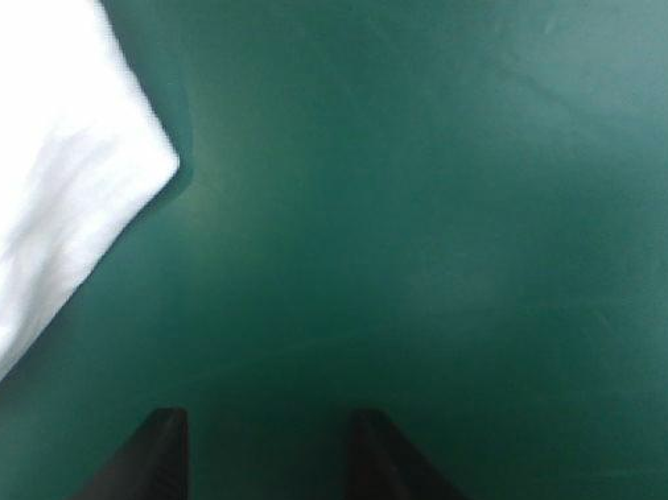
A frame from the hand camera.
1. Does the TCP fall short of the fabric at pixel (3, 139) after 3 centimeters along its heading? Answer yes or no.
no
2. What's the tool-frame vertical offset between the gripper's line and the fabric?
up: 5.7 centimeters
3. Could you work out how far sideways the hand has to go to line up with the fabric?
left: 4.7 centimeters
